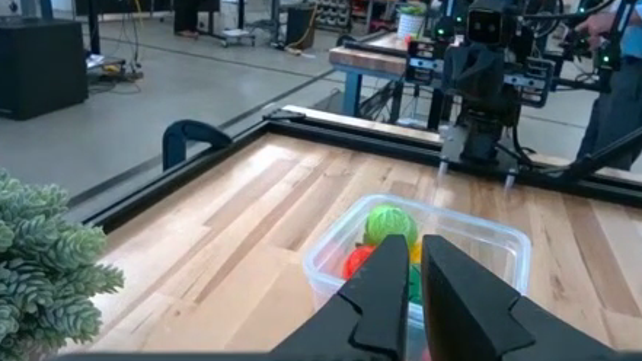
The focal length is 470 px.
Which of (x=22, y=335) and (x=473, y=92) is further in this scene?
(x=473, y=92)

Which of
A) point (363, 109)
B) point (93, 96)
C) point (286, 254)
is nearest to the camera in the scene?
point (286, 254)

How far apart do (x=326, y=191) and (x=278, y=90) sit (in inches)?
142.98

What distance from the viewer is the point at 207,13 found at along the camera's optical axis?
17.582 ft

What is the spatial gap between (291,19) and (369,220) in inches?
193.84

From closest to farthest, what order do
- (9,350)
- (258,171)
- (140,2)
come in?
1. (9,350)
2. (258,171)
3. (140,2)

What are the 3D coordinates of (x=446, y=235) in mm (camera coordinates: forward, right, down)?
(467, 127, 55)

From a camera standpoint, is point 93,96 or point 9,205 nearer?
point 9,205

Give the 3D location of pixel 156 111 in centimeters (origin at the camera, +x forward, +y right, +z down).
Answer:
(350.4, -115.2, -49.1)

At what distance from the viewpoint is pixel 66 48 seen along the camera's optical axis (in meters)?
3.32

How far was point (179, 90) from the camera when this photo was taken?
3.98 metres

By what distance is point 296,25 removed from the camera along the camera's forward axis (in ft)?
16.55

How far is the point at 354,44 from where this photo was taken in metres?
2.02

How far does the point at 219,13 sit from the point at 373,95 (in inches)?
137.60

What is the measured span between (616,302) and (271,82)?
415.8 cm

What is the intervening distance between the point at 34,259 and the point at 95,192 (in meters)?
2.24

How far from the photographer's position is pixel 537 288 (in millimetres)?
471

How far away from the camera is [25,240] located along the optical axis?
0.901 feet

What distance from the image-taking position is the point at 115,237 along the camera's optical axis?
502 millimetres

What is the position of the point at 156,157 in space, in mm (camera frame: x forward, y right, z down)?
(2772, -911, -127)

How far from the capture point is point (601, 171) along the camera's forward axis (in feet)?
2.52

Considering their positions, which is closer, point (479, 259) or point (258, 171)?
point (479, 259)

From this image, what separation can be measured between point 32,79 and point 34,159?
0.77 m
